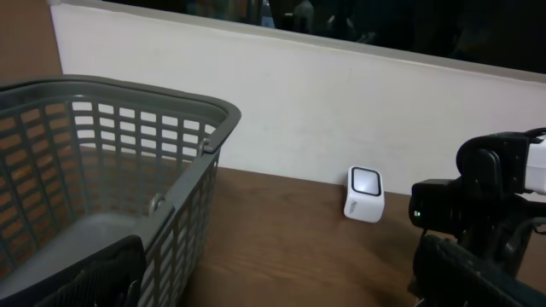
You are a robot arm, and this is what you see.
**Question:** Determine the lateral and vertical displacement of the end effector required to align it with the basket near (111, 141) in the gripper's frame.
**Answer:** Left by 26.7 centimetres, down by 10.8 centimetres.

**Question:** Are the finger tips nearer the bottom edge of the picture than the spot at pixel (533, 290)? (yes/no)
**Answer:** No.

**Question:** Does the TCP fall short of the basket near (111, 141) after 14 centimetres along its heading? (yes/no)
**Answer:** Yes.

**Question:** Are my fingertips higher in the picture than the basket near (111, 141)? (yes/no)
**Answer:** No.

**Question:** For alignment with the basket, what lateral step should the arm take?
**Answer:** Left by 26.7 centimetres.

